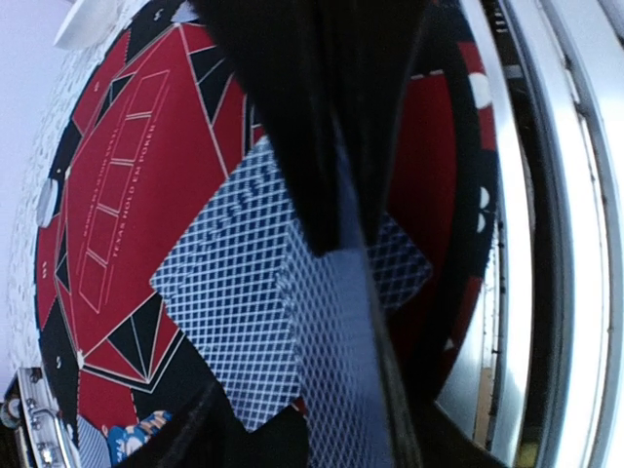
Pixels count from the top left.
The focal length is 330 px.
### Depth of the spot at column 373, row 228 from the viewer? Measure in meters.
around 0.067 meters

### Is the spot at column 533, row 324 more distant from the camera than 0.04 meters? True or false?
true

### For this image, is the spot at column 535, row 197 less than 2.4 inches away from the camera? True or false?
false

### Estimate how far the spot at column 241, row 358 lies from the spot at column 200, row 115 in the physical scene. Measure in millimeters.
around 132 millimeters

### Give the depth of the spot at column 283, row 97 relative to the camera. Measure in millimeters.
around 45 millimeters

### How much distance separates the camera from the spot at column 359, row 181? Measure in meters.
around 0.058 meters

